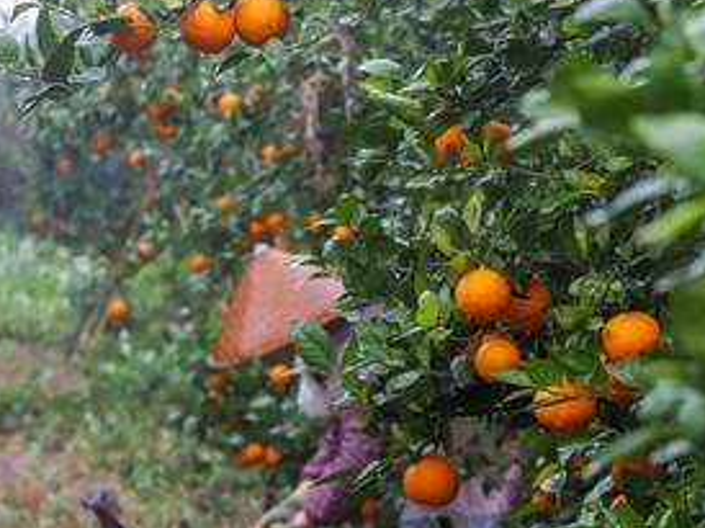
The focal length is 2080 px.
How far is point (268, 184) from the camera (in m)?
5.389
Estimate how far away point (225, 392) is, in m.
5.663
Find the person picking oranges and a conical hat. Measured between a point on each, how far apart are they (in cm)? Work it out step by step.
Person picking oranges: pixel (317, 397), depth ≈ 484.0 cm
Conical hat: pixel (271, 307), depth ≈ 481.1 cm
Offset in the image plane ≈ 23.2 cm
Depth offset = 484.0 − 481.1 = 2.9 cm
Distance = √(offset in the image plane² + depth offset²) = √(23.2² + 2.9²) = 23.4 cm
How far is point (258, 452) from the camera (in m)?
5.553
